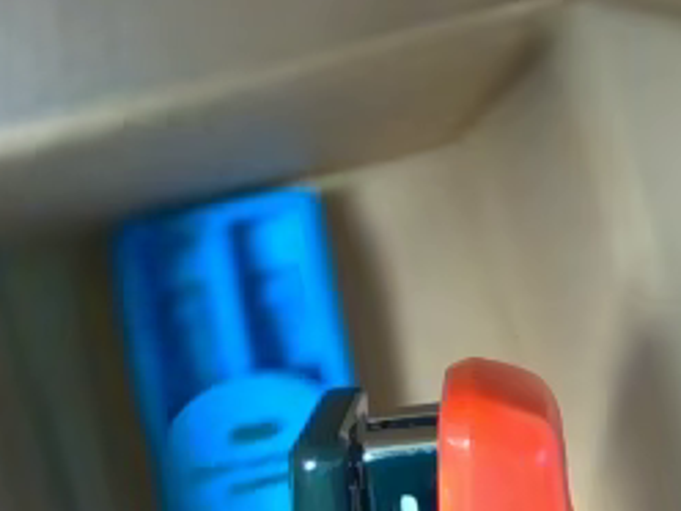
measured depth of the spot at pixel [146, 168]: 19.4 cm.
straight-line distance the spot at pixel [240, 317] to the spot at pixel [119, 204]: 4.0 cm.
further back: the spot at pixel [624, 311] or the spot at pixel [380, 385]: The spot at pixel [380, 385].
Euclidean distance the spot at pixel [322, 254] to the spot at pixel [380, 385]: 4.5 cm.
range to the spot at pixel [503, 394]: 8.1 cm.
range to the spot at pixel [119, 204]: 22.1 cm.
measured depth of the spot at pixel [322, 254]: 23.7 cm.
